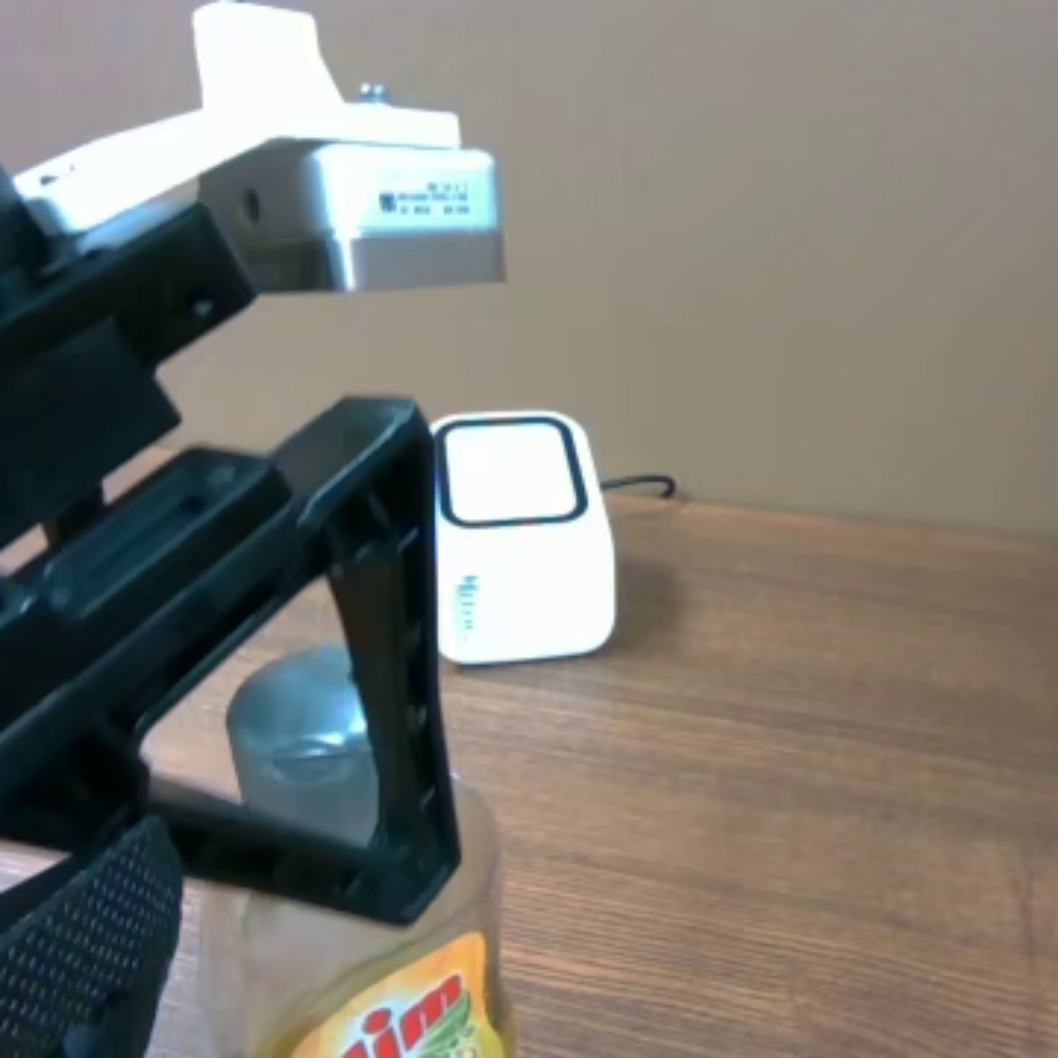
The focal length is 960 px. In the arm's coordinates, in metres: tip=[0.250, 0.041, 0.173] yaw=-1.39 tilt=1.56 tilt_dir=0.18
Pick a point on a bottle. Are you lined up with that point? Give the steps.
Bottle: pixel (327, 983)
Where the gripper would land if it went straight down: below the picture
Gap right in the picture: about -0.054 m
Gap up in the picture: about 0.049 m
Picture right, in the arm's axes = (cos(yaw), sin(yaw)) = (cos(-1.39), sin(-1.39)) = (0.180, -0.984)
Picture up, in the arm's axes = (-sin(yaw), cos(yaw)) = (0.984, 0.180)
Move = gap right * picture right + gap up * picture up = -0.054 * (0.180, -0.984) + 0.049 * (0.984, 0.180) = (0.038, 0.062) m
New position = tip + move = (0.250, 0.041) + (0.038, 0.062) = (0.288, 0.103) m
Distance to move = sqrt(0.038^2 + 0.062^2) = 0.073 m
Lined up (within 0.02 m)? 0.073 >= 0.02, so no
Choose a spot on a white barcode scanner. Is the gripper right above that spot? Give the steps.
White barcode scanner: pixel (521, 524)
Where the gripper would land if it went straight down: below the picture
Gap right in the picture: about -0.056 m
Gap up in the picture: about 0.352 m
Picture right, in the arm's axes = (cos(yaw), sin(yaw)) = (cos(-1.39), sin(-1.39)) = (0.180, -0.984)
Picture up, in the arm's axes = (-sin(yaw), cos(yaw)) = (0.984, 0.180)
Move = gap right * picture right + gap up * picture up = -0.056 * (0.180, -0.984) + 0.352 * (0.984, 0.180) = (0.336, 0.118) m
New position = tip + move = (0.250, 0.041) + (0.336, 0.118) = (0.586, 0.159) m
Distance to move = sqrt(0.336^2 + 0.118^2) = 0.356 m
Lined up (within 0.02 m)? 0.356 >= 0.02, so no
